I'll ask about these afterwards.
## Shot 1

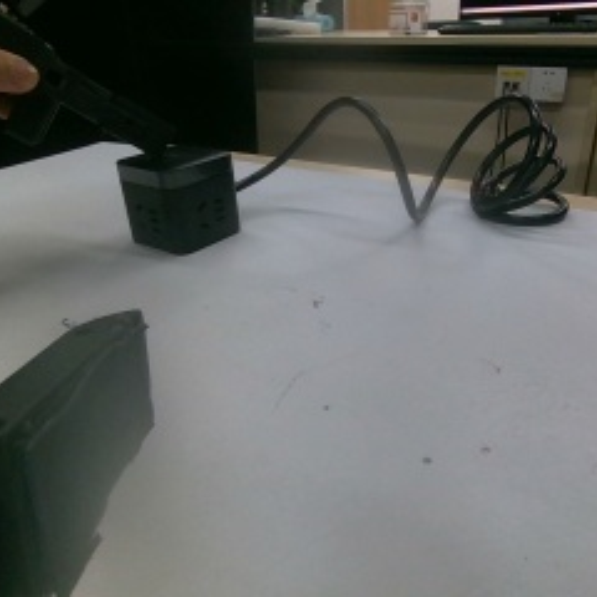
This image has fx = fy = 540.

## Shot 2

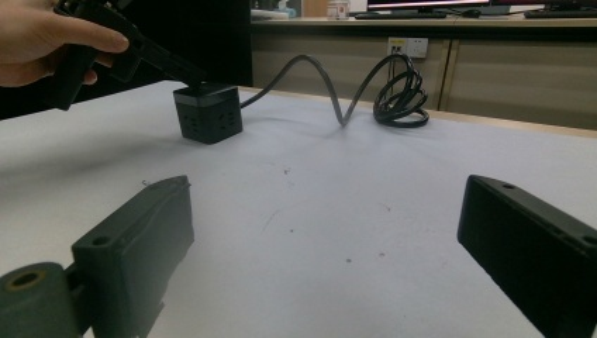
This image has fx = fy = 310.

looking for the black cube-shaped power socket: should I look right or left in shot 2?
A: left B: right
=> A
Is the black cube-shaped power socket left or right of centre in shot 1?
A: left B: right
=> A
